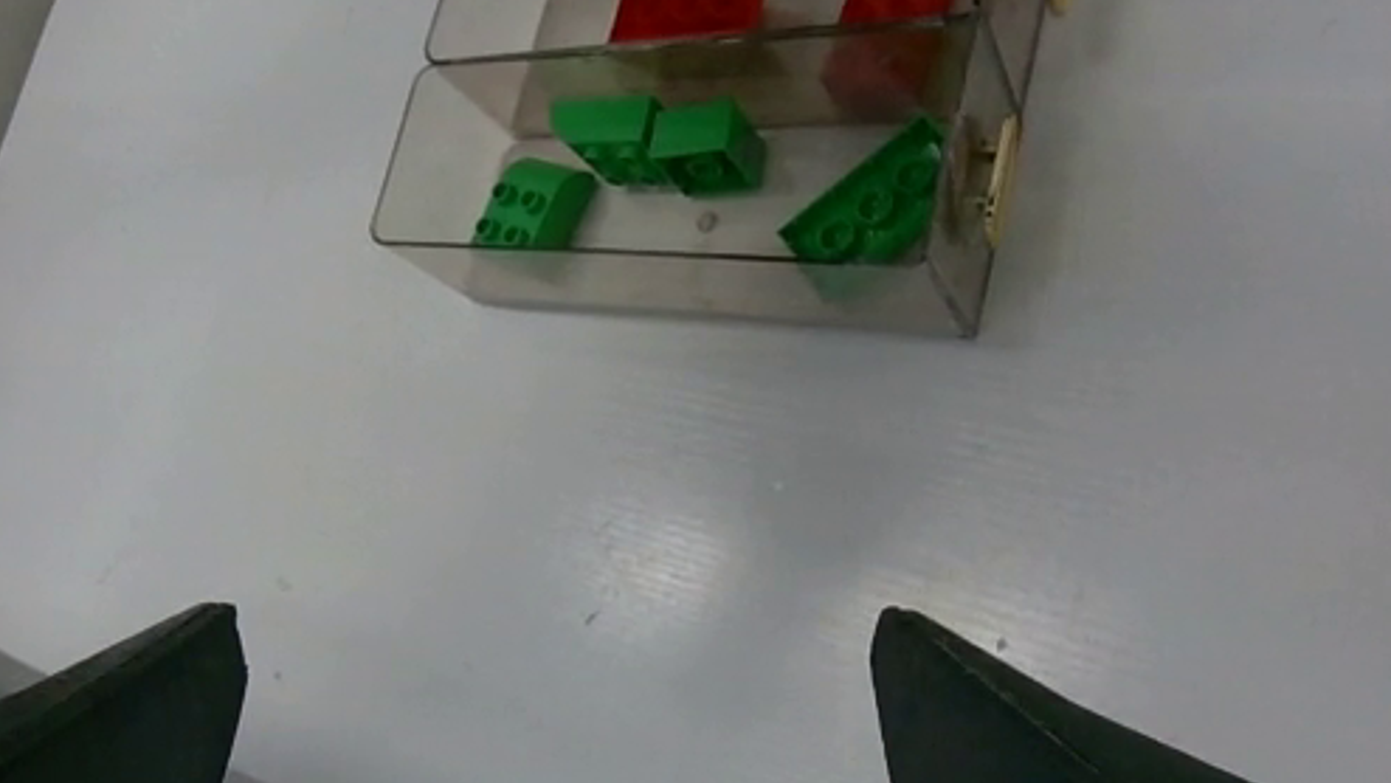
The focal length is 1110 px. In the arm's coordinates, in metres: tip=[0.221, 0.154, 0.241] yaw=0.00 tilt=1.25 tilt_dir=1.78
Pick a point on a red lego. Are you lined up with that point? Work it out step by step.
Red lego: pixel (680, 1)
Going straight down, the gripper lands at: (977, 757)
Error right in the image ~ -0.076 m
Error up in the image ~ 0.287 m
Image right, in the arm's axes = (cos(yaw), sin(yaw)) = (cos(0.00), sin(0.00)) = (1.000, 0.000)
Image up, in the arm's axes = (-sin(yaw), cos(yaw)) = (0.000, 1.000)
Move = error right * image right + error up * image up = -0.076 * (1.000, 0.000) + 0.287 * (0.000, 1.000) = (-0.076, 0.287) m
Target = tip + move = (0.221, 0.154) + (-0.076, 0.287) = (0.145, 0.441) m
Length of the move = sqrt((-0.076)**2 + 0.287**2) = 0.297 m
Lined up (within 0.02 m)? 0.297 >= 0.02, so no
